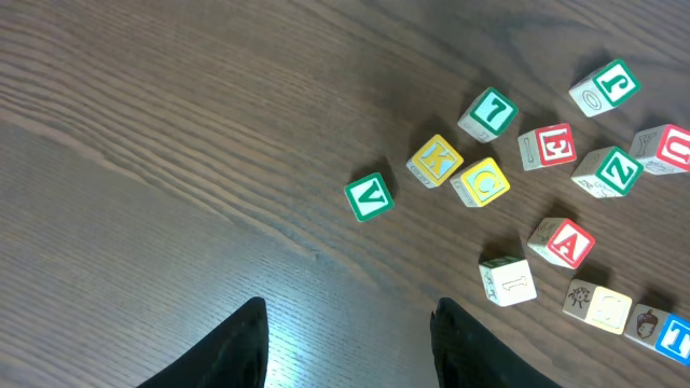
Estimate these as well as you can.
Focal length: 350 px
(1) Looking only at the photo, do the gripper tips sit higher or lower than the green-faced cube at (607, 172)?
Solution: lower
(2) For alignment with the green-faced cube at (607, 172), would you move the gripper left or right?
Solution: right
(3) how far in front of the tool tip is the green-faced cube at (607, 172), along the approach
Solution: 18 cm
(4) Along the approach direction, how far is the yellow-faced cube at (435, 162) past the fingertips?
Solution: 18 cm
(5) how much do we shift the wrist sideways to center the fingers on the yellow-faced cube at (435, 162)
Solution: right: 7 cm
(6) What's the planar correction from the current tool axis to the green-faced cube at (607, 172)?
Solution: right: 20 cm and down: 3 cm
